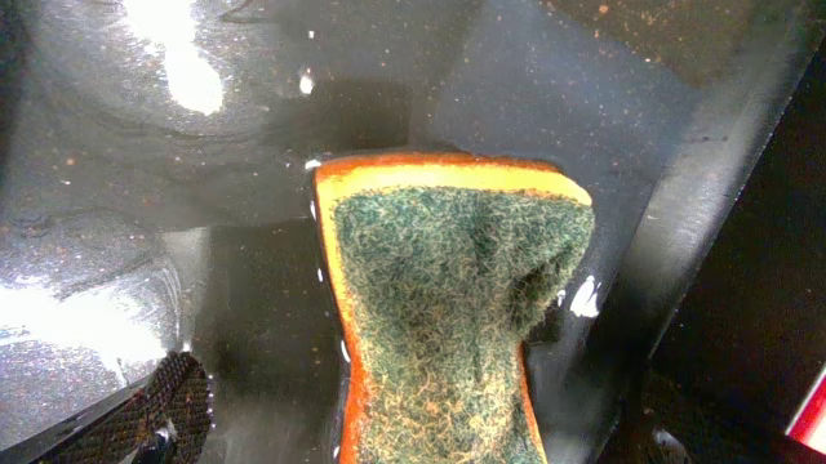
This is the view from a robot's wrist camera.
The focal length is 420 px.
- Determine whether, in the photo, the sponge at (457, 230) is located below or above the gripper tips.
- Above.
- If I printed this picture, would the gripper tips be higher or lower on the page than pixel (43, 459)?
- Higher.
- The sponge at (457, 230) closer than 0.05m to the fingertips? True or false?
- True.
